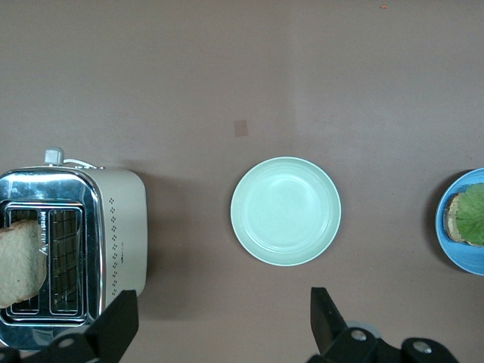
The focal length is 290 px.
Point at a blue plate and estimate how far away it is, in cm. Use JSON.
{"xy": [467, 256], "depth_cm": 53.7}
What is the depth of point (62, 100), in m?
0.560
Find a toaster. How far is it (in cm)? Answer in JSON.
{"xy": [88, 208], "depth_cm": 37.8}
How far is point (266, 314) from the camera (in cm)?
56.5
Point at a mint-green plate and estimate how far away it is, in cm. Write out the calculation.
Pixel: (286, 204)
Endpoints: (231, 211), (340, 211)
Apparent size = 340 - 231 = 109 px
Real size ≈ 20.0 cm
Distance = focal length · real size / apparent size = 290 · 20.0 / 109 = 53.2 cm
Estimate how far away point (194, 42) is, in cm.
54.8
